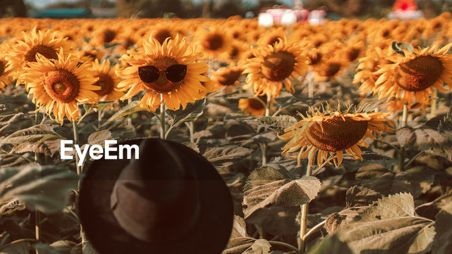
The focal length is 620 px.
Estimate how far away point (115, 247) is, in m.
1.409
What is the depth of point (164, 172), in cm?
139.8
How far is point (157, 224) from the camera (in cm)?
137.5
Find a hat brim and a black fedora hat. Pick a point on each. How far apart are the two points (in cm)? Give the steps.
Hat brim: pixel (160, 251), depth ~ 140.8 cm
Black fedora hat: pixel (156, 210), depth ~ 136.1 cm
Offset in the image plane ~ 9.8 cm
Depth offset = 140.8 - 136.1 = 4.7 cm
Distance = sqrt(offset in the image plane**2 + depth offset**2) = sqrt(9.8**2 + 4.7**2) = 10.9 cm
